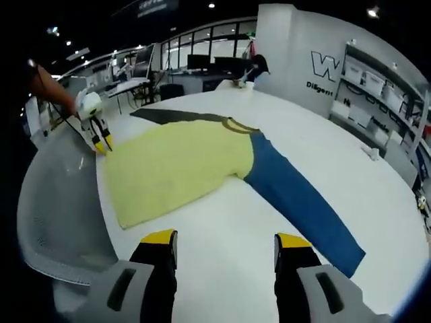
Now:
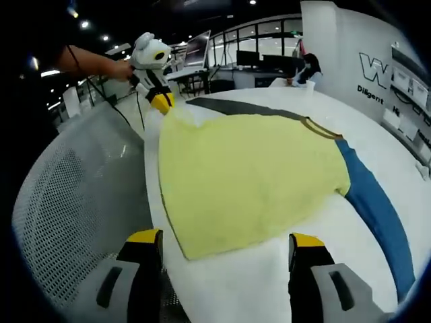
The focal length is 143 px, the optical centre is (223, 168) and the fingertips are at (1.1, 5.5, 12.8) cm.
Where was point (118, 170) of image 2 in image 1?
[78, 177]
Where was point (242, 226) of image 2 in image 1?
[154, 204]
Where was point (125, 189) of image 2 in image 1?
[84, 190]
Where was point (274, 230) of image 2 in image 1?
[175, 205]
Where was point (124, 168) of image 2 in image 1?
[83, 175]
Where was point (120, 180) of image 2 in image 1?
[80, 184]
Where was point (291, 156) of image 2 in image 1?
[200, 153]
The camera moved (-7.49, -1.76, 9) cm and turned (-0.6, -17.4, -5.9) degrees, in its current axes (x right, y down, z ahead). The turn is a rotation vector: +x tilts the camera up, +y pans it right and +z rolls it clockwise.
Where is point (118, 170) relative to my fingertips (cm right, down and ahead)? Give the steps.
Match in image 1: (78, 177)
Lens distortion: too large to triangulate
Depth ~ 19.6 cm
Right of the camera ~ -18.1 cm
Down from the camera ~ 0.4 cm
From the fingertips = (right, down, depth) - fingertips = (-18.1, 0.4, 19.6) - (1.1, 5.5, 12.8) = (-19.2, -5.1, 6.8) cm
Between the fingers? no
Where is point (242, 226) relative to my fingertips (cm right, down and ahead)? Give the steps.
Match in image 1: (154, 204)
Lens distortion: too large to triangulate
Depth ~ 15.6 cm
Right of the camera ~ 2.2 cm
Down from the camera ~ 6.8 cm
From the fingertips = (right, down, depth) - fingertips = (2.2, 6.8, 15.6) - (1.1, 5.5, 12.8) = (1.1, 1.3, 2.8) cm
Between the fingers? no
